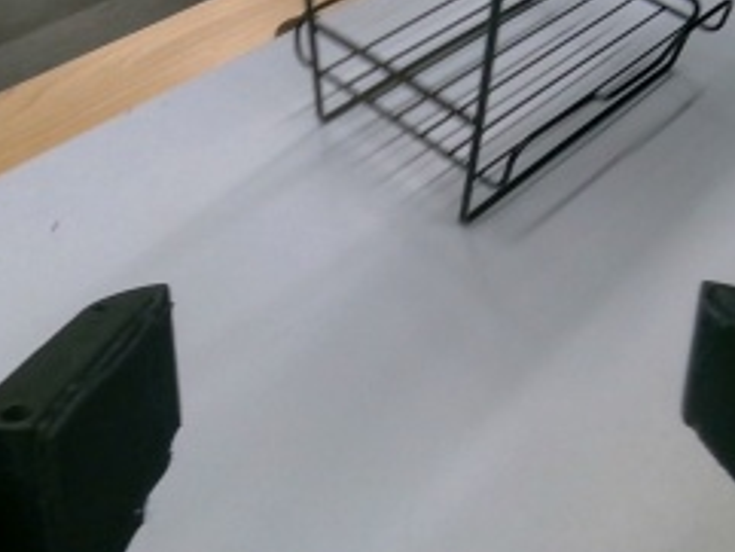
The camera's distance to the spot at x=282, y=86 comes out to 390 mm.
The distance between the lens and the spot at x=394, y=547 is 232 mm.
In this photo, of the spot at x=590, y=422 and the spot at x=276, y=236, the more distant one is the spot at x=276, y=236.
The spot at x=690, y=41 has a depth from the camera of 427 mm.
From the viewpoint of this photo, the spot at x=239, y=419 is 261 mm away.
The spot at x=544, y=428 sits 261 mm from the camera.
